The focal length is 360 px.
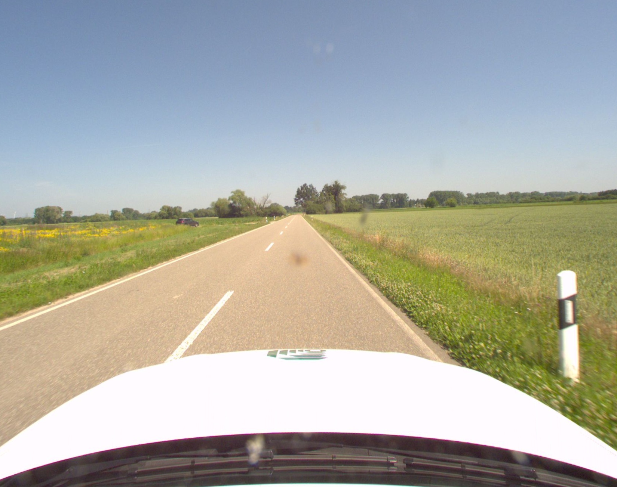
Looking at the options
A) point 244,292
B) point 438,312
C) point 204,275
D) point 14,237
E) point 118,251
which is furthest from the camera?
point 14,237

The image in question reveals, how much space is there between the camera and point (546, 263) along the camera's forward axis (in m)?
11.2

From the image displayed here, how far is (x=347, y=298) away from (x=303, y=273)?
9.08ft

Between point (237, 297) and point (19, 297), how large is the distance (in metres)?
3.82

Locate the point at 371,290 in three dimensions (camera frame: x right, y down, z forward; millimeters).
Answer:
(1192, 891, 7248)

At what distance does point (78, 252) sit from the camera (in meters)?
19.2

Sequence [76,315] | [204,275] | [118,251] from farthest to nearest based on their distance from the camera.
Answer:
1. [118,251]
2. [204,275]
3. [76,315]

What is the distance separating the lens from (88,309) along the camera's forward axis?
6.01m

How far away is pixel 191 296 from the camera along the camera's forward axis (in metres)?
6.85

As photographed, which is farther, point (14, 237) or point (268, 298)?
point (14, 237)

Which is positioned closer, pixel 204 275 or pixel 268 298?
pixel 268 298

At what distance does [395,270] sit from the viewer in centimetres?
763

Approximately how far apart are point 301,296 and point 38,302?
4648 millimetres

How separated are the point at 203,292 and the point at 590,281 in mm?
8823

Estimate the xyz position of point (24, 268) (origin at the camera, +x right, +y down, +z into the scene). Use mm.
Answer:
(-11683, 1012, 14427)

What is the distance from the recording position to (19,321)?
17.7 feet

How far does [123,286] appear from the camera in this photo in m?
7.84

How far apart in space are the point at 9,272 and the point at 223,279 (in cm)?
1078

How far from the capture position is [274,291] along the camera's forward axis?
23.7ft

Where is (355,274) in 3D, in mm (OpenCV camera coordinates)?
(1114, 735, 9036)

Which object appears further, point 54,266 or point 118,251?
point 118,251

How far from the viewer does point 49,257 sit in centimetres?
1628

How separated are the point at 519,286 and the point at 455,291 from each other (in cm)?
120
